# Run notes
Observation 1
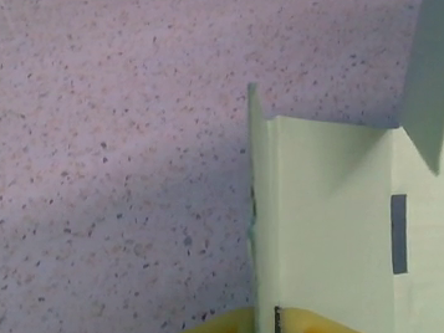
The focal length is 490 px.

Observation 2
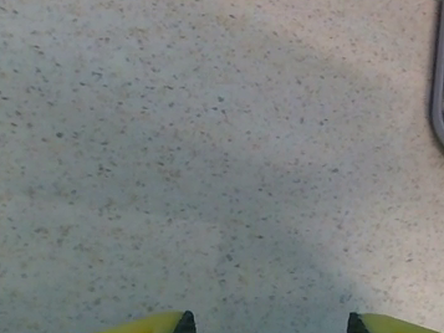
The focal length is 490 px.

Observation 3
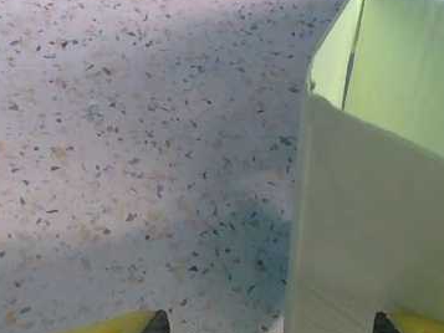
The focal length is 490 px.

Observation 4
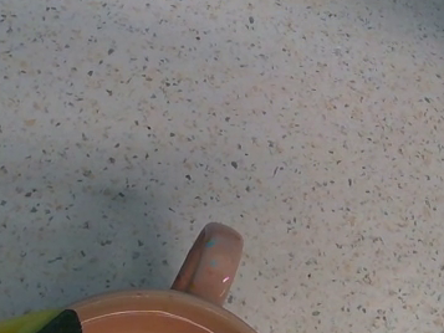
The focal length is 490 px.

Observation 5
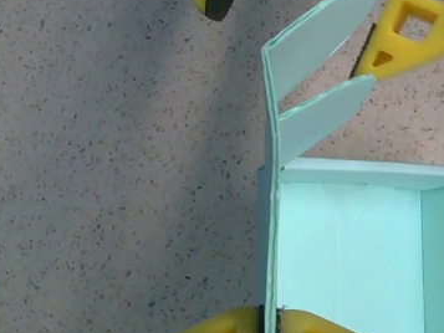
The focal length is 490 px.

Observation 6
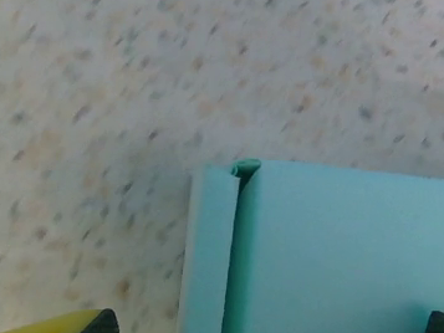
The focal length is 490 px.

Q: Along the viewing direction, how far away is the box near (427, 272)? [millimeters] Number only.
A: 93
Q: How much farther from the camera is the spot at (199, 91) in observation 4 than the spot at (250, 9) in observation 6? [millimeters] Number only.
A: 163
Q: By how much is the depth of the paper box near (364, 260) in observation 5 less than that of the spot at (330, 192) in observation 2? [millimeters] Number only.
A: 96
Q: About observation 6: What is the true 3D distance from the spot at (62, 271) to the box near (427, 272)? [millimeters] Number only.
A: 81
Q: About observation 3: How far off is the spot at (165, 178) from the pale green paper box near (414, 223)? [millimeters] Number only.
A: 109
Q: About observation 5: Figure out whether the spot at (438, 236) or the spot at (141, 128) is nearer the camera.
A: spot at (438, 236)
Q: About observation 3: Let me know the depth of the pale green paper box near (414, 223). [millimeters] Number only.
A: 76
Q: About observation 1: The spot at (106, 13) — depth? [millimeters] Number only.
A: 375
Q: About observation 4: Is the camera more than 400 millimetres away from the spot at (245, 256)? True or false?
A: false
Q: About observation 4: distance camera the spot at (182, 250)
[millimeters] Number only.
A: 252
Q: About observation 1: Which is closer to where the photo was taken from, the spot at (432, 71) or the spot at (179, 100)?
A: spot at (432, 71)
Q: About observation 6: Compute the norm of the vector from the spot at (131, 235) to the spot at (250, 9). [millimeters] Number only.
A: 65
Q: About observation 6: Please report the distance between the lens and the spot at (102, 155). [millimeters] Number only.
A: 118
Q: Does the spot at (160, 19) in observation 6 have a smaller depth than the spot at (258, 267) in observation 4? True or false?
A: true
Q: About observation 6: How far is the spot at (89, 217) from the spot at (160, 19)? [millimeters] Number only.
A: 51
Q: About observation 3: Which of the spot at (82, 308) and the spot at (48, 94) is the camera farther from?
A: spot at (48, 94)
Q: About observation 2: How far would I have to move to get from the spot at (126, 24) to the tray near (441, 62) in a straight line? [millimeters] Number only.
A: 336
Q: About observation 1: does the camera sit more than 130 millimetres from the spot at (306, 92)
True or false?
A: true
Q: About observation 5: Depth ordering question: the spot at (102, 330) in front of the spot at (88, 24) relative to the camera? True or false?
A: true
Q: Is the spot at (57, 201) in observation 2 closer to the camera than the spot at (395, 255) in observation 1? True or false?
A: false
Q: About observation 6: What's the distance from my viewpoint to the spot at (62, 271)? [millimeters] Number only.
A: 116
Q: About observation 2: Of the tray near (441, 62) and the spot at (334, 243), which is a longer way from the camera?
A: tray near (441, 62)
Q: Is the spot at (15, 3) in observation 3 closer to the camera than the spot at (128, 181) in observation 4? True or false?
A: true
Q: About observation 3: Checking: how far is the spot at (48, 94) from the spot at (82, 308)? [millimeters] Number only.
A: 76
